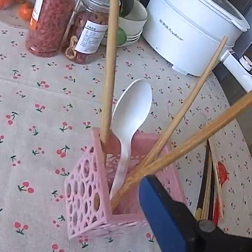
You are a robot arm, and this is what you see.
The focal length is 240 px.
1. Quick one: depth of the cherry-print tablecloth located at [7, 143]? In inches, please. Number only.
9.6
2. distance camera the white pot located at [189, 27]
In inches, please. Number only.
17.1
3. Along the viewing direction, how far away is pixel [187, 229]? In inches, please. Number only.
3.2
4. Which is the more distant of the pink perforated holder located at [100, 198] and the white spoon located at [130, 109]?
white spoon
5. depth of pixel [41, 93]
In inches, please. Number only.
12.1
6. Pixel [183, 29] or pixel [48, 13], which one's closer?
pixel [48, 13]
7. Distance of pixel [93, 175] from the lens? In inches, please. Number only.
7.1
8. Of pixel [165, 6] and pixel [8, 227], is the latter farther from the camera? True or false?
false
